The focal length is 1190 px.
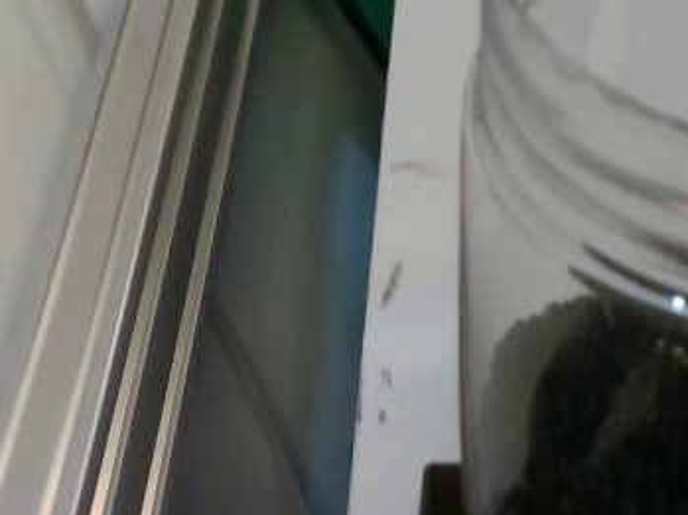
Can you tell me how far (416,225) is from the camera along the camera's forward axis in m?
0.447

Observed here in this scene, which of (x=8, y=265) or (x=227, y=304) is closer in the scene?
(x=8, y=265)

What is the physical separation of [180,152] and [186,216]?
1.31 inches

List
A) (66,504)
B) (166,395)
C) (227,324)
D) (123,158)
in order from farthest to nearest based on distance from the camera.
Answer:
(227,324), (123,158), (166,395), (66,504)

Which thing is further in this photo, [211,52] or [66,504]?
[211,52]

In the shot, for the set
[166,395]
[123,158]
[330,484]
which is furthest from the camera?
[330,484]

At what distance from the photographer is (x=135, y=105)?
60.1 cm

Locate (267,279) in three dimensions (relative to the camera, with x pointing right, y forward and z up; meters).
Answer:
(-0.050, 0.780, -0.014)

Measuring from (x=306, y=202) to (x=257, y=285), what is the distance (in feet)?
0.375

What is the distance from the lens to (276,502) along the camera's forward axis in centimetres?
72.5

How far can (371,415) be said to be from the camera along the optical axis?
16.00 inches

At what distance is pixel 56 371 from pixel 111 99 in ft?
0.535

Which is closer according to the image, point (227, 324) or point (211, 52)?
point (211, 52)

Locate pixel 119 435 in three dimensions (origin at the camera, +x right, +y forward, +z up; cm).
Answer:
(-9.2, 49.5, -7.3)

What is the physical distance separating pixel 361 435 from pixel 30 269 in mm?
244

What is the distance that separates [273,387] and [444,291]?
0.350 metres

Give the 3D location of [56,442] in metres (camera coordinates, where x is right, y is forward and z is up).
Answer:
(-0.116, 0.487, -0.075)

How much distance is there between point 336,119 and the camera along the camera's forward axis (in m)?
0.937

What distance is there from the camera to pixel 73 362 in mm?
511

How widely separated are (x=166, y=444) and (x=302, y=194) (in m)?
0.363

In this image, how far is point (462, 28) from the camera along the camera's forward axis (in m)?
0.500

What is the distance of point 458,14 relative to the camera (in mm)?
506

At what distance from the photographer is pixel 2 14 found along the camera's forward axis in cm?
62.1
